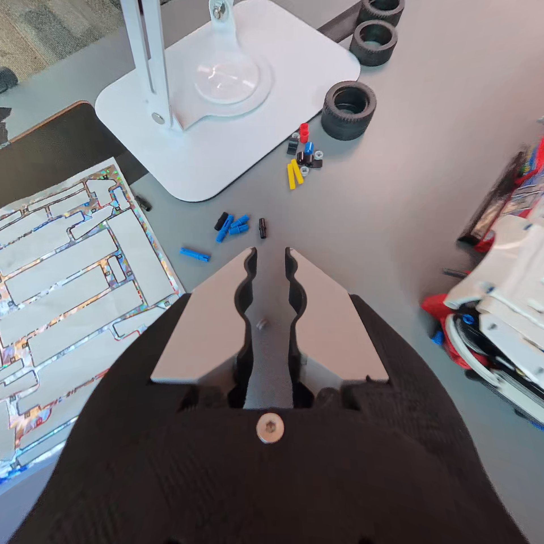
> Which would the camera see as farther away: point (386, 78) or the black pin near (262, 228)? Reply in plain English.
Point (386, 78) is deeper.
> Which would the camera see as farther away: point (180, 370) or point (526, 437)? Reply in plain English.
Point (526, 437) is deeper.
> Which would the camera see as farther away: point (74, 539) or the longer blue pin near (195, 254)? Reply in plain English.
The longer blue pin near (195, 254) is deeper.
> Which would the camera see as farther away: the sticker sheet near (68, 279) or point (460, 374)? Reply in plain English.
The sticker sheet near (68, 279) is deeper.
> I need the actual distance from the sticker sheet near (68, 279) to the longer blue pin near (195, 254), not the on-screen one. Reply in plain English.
Roughly 10.2 centimetres.
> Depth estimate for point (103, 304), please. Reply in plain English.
The depth is 17.3 centimetres.
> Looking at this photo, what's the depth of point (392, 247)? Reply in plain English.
17.9 centimetres.
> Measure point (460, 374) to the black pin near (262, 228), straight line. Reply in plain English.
The distance is about 17.2 centimetres.
